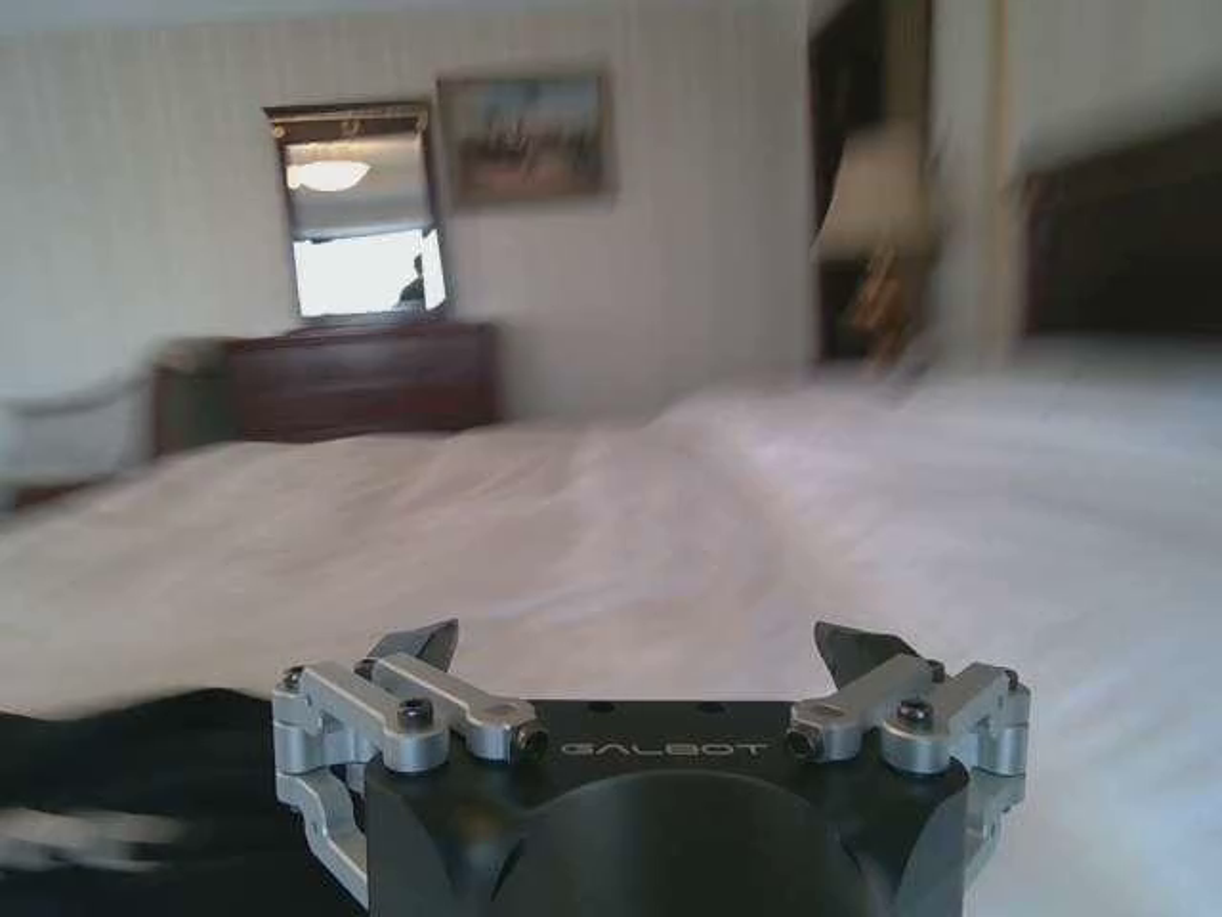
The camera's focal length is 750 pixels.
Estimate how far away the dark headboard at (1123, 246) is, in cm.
160.1
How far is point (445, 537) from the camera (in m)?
0.891
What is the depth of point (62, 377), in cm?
347.9
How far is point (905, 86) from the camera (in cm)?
252.1
